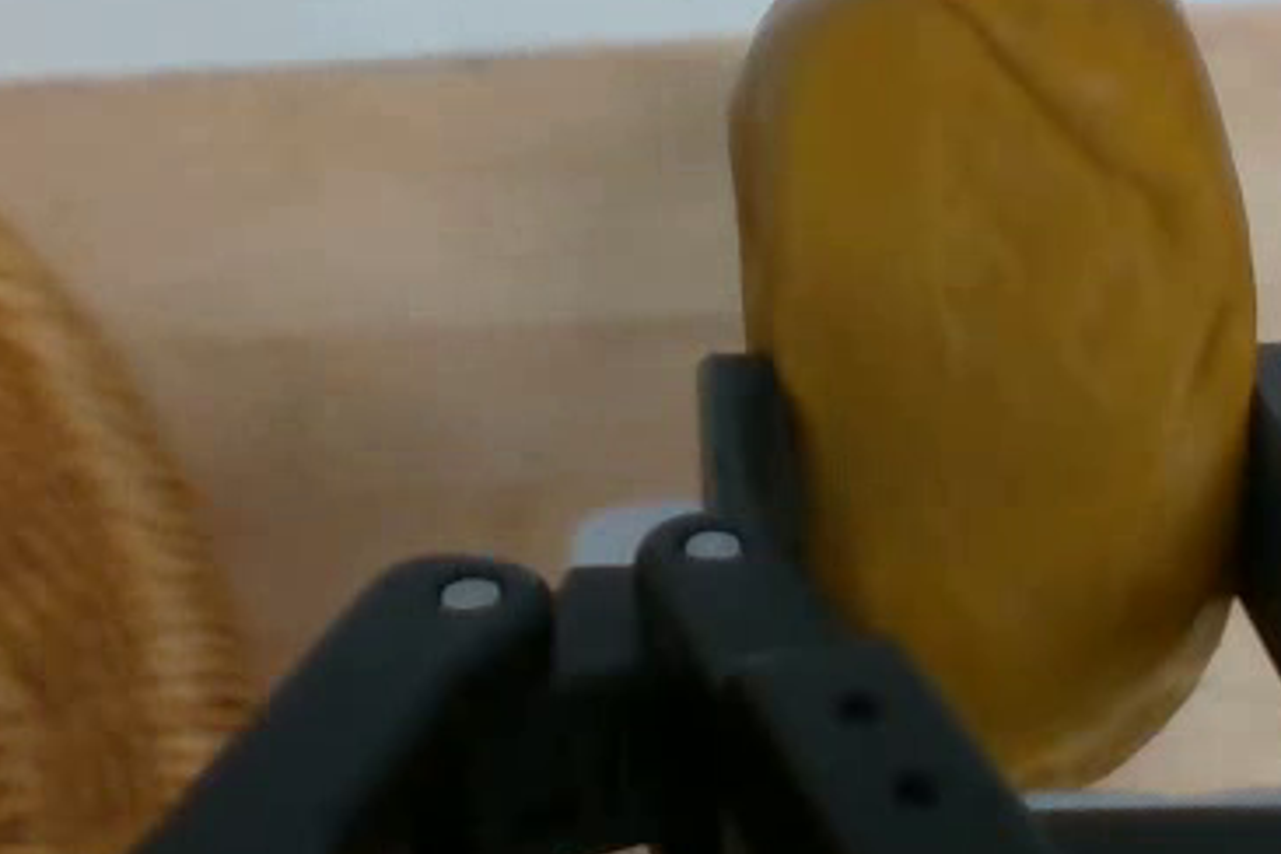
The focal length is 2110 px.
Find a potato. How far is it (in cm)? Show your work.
Location: (1002, 320)
Endpoints: (774, 364), (1254, 304)
Apparent span = sqrt((1254 - 774)^2 + (364 - 304)^2) = 484 px
True span ≈ 4.2 cm
Depth = focal length * true span / apparent span = 2110 * 4.2 / 484 = 18.3 cm
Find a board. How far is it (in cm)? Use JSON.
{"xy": [383, 295], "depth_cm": 32.8}
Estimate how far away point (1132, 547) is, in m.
0.18
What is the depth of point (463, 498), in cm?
31.6
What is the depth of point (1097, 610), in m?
0.18
